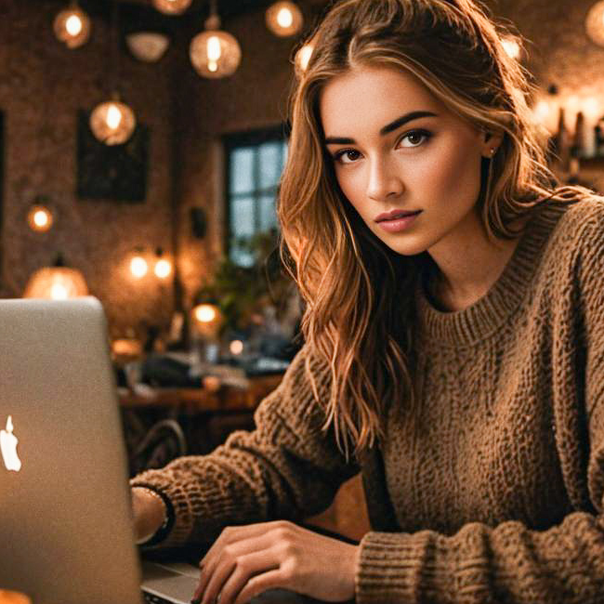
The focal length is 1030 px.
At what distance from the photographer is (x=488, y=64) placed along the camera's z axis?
1477mm

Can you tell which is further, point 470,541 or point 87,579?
point 470,541

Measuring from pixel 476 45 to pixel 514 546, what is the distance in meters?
0.73

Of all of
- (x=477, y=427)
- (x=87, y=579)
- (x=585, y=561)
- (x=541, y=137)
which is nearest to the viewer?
(x=87, y=579)

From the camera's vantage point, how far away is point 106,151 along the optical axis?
9.12 meters

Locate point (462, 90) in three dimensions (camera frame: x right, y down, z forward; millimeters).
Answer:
(223, -294, 1420)

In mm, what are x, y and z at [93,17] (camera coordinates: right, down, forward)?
(-1811, -2476, 9008)

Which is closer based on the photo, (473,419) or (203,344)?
(473,419)

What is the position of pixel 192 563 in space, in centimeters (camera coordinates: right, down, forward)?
(-14, 34, 136)

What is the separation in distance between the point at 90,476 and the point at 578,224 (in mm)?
772

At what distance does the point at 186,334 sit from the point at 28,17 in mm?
2986

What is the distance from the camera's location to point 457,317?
1494 millimetres

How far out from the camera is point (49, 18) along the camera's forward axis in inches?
347

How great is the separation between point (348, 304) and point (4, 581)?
0.65m

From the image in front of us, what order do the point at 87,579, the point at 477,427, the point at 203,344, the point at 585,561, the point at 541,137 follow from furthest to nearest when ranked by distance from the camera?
the point at 203,344, the point at 541,137, the point at 477,427, the point at 585,561, the point at 87,579

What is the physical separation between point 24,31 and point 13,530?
324 inches

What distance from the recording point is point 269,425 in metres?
1.62

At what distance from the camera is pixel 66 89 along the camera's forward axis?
8893 millimetres

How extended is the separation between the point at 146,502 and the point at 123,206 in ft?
26.7

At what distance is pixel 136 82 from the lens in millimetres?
9345

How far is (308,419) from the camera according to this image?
1.59m

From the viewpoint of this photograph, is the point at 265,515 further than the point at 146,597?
Yes

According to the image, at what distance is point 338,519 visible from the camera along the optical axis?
2035mm
